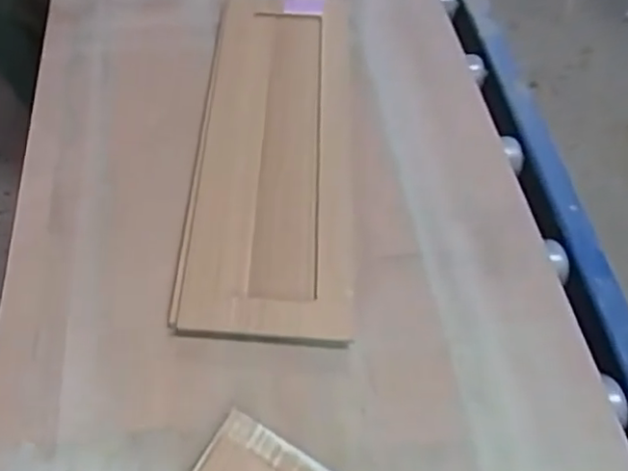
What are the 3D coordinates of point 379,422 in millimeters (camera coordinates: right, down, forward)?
(60, 179, 594)

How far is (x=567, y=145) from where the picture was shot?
1730 millimetres

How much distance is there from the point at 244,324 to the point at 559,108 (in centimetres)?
148.5

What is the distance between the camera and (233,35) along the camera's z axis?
0.867 m

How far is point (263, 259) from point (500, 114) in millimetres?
436

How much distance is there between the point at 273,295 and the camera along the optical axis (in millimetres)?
625

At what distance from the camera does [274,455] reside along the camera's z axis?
54.7 cm

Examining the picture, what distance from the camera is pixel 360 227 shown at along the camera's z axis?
0.700m

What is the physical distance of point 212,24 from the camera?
888 millimetres

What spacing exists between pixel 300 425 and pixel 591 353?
31.9 centimetres

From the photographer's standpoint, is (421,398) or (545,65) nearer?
(421,398)

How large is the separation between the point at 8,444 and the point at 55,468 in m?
0.050

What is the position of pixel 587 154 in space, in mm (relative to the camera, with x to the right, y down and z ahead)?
(733, -221, 1726)

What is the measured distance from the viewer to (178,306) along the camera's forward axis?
1.999ft

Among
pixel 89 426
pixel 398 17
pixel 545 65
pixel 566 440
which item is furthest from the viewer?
pixel 545 65

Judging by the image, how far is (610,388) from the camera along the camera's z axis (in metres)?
0.668

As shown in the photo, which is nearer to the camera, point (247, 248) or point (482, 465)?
point (482, 465)

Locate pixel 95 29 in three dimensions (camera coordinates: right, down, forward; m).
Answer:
(-0.329, -0.311, 0.870)

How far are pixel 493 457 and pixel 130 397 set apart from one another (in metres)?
0.347

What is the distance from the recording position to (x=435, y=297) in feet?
2.204

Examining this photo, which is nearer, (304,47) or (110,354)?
(110,354)

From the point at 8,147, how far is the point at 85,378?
1153mm

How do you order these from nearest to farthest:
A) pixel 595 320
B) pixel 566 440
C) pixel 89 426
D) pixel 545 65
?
1. pixel 89 426
2. pixel 566 440
3. pixel 595 320
4. pixel 545 65
